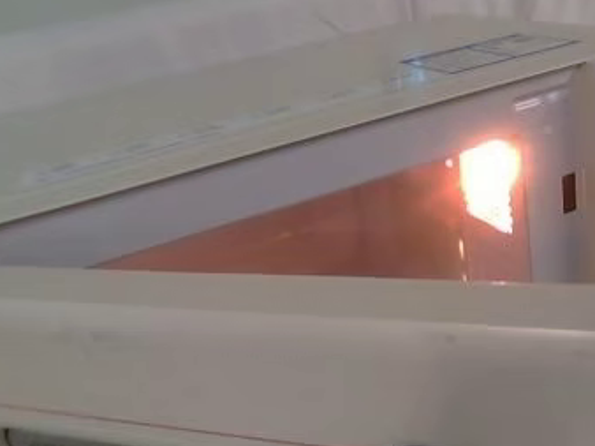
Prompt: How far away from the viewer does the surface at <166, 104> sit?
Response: Approximately 0.445 metres

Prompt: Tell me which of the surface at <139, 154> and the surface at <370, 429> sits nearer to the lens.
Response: The surface at <370, 429>

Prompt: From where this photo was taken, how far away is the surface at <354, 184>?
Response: Approximately 0.321 metres

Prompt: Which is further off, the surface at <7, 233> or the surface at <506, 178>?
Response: The surface at <506, 178>

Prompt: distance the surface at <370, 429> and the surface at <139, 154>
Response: Approximately 0.209 metres

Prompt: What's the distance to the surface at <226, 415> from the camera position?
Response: Approximately 0.185 metres

